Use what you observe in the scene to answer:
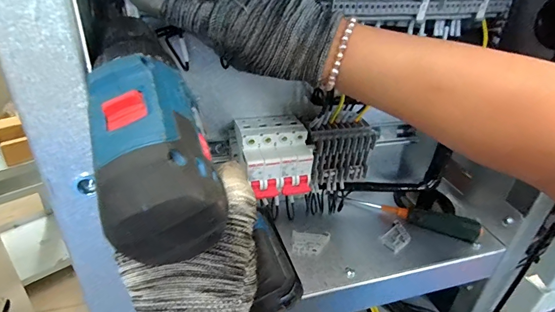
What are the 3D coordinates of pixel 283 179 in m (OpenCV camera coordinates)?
(0.006, 0.026, 0.377)

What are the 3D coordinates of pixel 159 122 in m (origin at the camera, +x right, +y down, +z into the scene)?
(-0.046, -0.013, 0.137)

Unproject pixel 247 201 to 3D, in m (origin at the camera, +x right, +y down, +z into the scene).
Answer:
(-0.016, 0.024, 0.187)

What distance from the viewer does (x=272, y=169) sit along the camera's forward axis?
368 mm

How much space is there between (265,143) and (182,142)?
23.6cm

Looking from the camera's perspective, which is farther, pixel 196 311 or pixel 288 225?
pixel 288 225

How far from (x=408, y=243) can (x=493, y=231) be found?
0.128 m

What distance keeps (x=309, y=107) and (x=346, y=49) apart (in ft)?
0.509

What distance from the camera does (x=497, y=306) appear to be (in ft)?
1.892

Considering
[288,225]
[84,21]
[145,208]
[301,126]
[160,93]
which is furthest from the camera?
[288,225]

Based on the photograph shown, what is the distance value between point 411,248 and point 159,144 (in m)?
0.380

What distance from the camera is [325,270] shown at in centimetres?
39.1

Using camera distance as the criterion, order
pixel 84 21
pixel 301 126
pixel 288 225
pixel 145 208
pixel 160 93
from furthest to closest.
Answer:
pixel 288 225, pixel 301 126, pixel 84 21, pixel 160 93, pixel 145 208

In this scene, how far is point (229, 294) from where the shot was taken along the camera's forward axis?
0.553ft

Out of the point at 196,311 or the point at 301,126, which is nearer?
the point at 196,311

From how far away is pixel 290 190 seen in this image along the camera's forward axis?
15.07 inches

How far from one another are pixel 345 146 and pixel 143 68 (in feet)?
0.937

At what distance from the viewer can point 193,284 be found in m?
0.164

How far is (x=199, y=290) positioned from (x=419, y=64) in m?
0.205

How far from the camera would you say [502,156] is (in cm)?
24.1

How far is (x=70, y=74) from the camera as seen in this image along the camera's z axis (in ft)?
0.628

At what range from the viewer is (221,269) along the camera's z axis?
0.168 m
